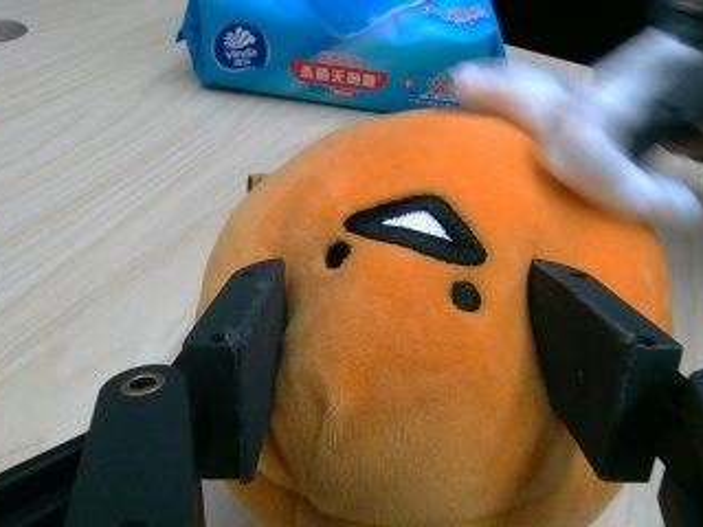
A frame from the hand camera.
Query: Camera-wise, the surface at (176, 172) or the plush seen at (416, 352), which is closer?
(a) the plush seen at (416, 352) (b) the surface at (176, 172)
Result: (a)
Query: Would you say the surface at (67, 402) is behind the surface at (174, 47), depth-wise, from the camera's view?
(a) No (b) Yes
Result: (a)
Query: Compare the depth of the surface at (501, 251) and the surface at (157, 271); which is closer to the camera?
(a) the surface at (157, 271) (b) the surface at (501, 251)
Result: (b)
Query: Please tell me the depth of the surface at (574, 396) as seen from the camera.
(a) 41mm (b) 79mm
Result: (b)
